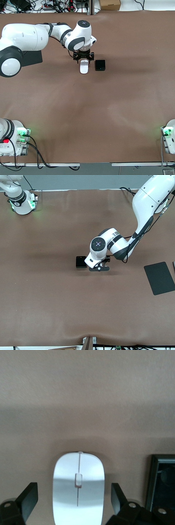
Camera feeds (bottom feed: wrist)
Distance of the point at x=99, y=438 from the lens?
That's 6.2 in.
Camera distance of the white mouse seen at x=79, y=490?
The depth is 5.9 in.
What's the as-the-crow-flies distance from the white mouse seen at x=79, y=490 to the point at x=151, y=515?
Just about 2.9 in.
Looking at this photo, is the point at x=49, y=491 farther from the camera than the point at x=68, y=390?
yes
